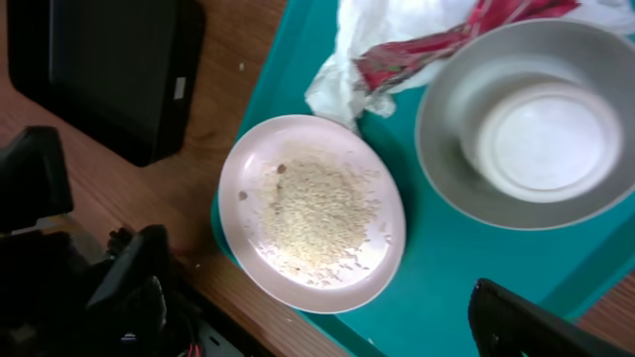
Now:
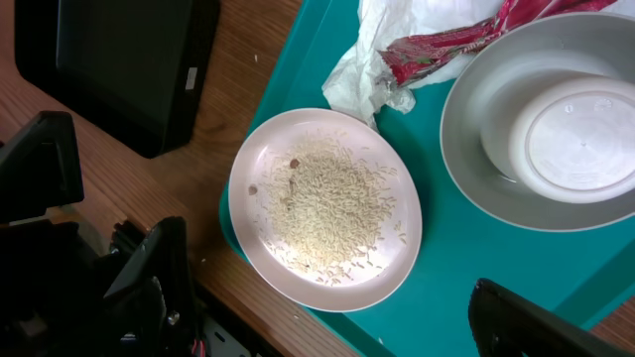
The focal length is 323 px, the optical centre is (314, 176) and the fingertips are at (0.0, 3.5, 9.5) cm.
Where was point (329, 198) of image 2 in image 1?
[316, 202]
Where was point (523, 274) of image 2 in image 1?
[507, 270]
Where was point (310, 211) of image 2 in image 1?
[297, 215]
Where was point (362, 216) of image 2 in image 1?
[348, 219]
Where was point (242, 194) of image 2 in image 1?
[232, 200]
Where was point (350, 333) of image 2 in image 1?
[342, 335]
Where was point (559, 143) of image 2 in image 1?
[520, 145]
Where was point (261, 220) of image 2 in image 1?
[252, 225]
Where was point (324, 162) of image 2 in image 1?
[310, 166]
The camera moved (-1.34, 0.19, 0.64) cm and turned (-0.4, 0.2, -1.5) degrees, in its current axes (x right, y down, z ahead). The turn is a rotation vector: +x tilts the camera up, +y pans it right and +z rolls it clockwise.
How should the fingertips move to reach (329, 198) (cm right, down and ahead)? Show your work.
Same point in image 1: (316, 202)
Lens distortion: small
With the camera's turn undone = (316, 202) rotated by (0.4, -0.2, 1.5) degrees = (314, 200)
Disparity in x = 314 - 329 = -15 px
Pixels from centre = 314 - 314 = 0 px
Depth = (focal length * move right - pixels from centre * move ahead) / disparity = (323 * (-1.34) - 0 * 0.64) / (-15) = (-432.82 - 0) / (-15) = -432.82 / (-15) = 28.9 cm
Right of the camera = (x - centre x) * depth / focal length = (329 - 314) * 28.9 / 323 = 1.3 cm
Down from the camera = (y - centre y) * depth / focal length = (198 - 176) * 28.9 / 323 = 2.0 cm
Offset = (right, down, depth) - fingertips = (1.3, 2.0, 28.9) - (0.0, 3.5, 9.5) = (1.3, -1.5, 19.4) cm
Between the fingers? no
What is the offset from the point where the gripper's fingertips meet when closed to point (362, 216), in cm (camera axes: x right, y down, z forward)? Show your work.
Same point in image 1: (348, 219)
Lens distortion: small
With the camera's turn undone = (348, 219) rotated by (0.4, -0.2, 1.5) degrees = (346, 218)
Disparity in x = 346 - 362 = -16 px
Pixels from centre = 346 - 314 = 32 px
Depth = (focal length * move right - pixels from centre * move ahead) / disparity = (323 * (-1.34) - 32 * 0.64) / (-16) = (-432.82 - 20.48) / (-16) = -453.3 / (-16) = 28.3 cm
Right of the camera = (x - centre x) * depth / focal length = (362 - 314) * 28.3 / 323 = 4.2 cm
Down from the camera = (y - centre y) * depth / focal length = (216 - 176) * 28.3 / 323 = 3.5 cm
Offset = (right, down, depth) - fingertips = (4.2, 3.5, 28.3) - (0.0, 3.5, 9.5) = (4.2, 0.0, 18.8) cm
Between the fingers? no
